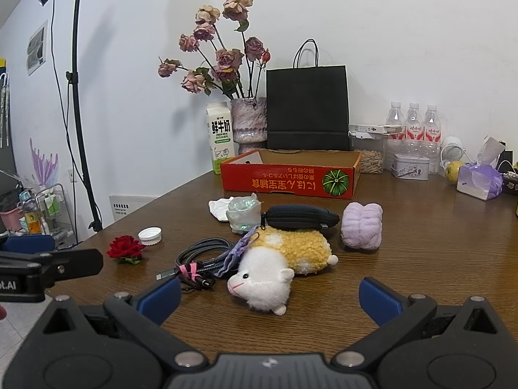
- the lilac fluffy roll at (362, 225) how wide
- Somewhere near 2.3 inches.
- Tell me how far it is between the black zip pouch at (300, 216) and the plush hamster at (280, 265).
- Estimated: 2.8 inches.
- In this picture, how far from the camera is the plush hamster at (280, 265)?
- The depth is 11.0 inches.
